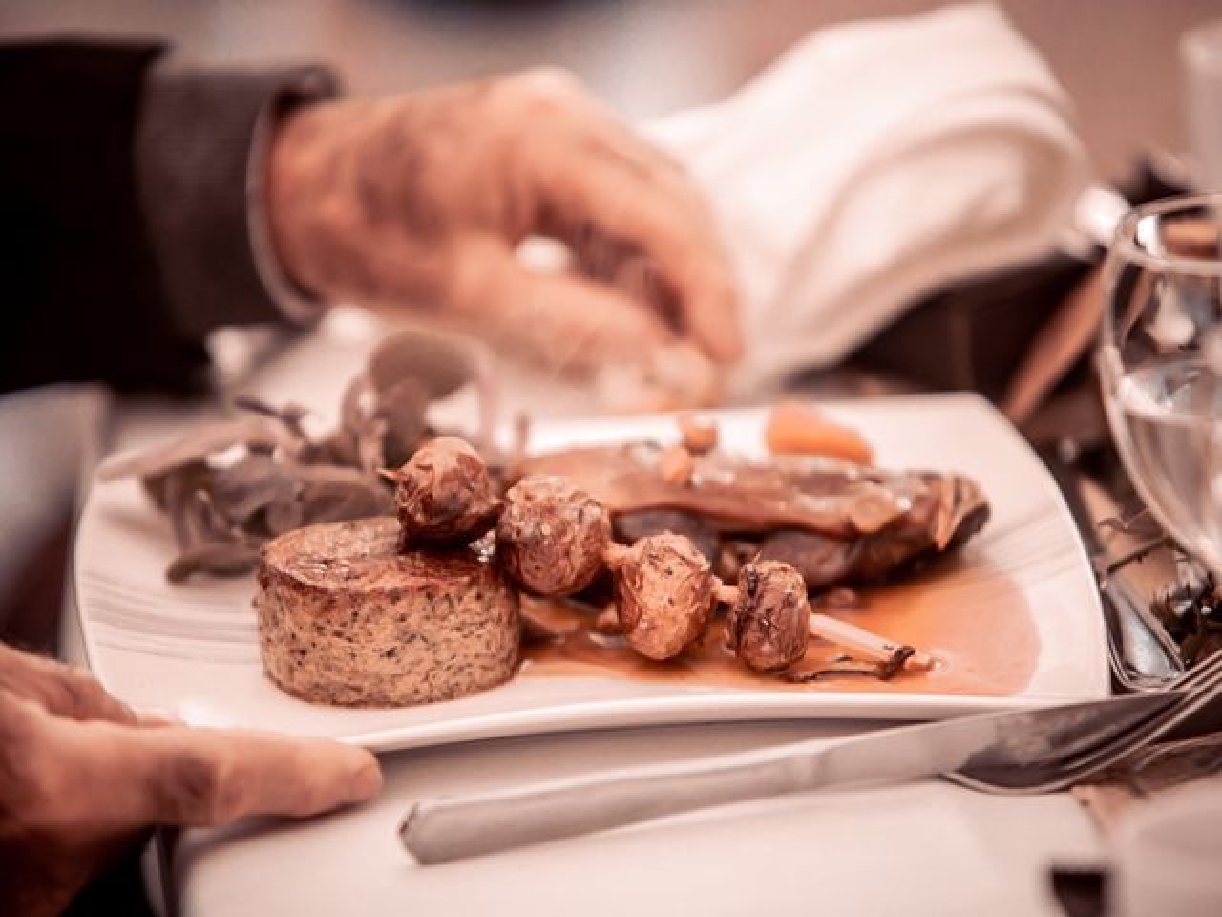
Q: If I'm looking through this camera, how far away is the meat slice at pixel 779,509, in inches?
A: About 26.2 inches.
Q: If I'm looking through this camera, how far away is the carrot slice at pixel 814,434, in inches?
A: About 28.8 inches.
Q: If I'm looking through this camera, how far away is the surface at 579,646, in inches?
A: About 25.4 inches.
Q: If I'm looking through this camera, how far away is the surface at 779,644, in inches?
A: About 24.1 inches.
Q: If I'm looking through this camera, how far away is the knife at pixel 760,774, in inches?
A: About 22.3 inches.
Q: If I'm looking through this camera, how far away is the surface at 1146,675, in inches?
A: About 24.2 inches.
